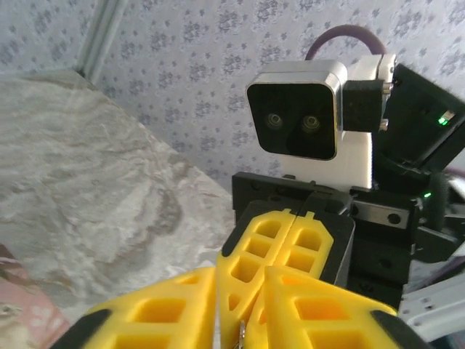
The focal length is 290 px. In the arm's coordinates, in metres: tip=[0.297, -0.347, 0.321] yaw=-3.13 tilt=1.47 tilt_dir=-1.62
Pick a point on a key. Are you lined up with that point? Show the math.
Key: at (241, 336)
Where the gripper would land if lowered vertically: below the picture
Gap right in the picture ~ 0.013 m
Gap up in the picture ~ -0.005 m (measured in the arm's xy plane; from this camera angle, the point appears above the landing spot)
Picture right, in the arm's axes = (cos(yaw), sin(yaw)) = (cos(-3.13), sin(-3.13)) = (-1.000, -0.012)
Picture up, in the arm's axes = (-sin(yaw), cos(yaw)) = (0.012, -1.000)
Move = gap right * picture right + gap up * picture up = 0.013 * (-1.000, -0.012) + (-0.005) * (0.012, -1.000) = (-0.013, 0.005) m
New position = tip + move = (0.297, -0.347) + (-0.013, 0.005) = (0.284, -0.342) m
Distance to move = sqrt((-0.013)**2 + 0.005**2) = 0.014 m
Lined up (within 0.02 m)? 0.014 < 0.02, so yes
